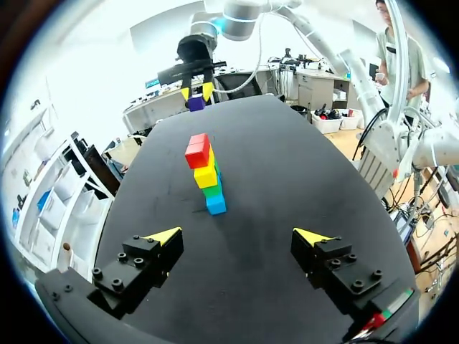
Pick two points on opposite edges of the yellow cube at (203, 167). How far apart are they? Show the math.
Physical size ≈ 3.3 cm
Opposite edges: (194, 169), (214, 166)
Apparent size = √((214 - 194)² + (169 - 166)²) = 20 px
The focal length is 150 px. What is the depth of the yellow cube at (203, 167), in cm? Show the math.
Depth = focal length · physical size / apparent size = 150 · 3.3 / 20 = 24.8 cm
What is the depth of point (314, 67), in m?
2.086
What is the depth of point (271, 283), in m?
0.175
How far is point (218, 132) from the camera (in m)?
0.514
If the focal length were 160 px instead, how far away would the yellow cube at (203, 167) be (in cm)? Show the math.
Depth = focal length · physical size / apparent size = 160 · 3.3 / 20 = 26.4 cm
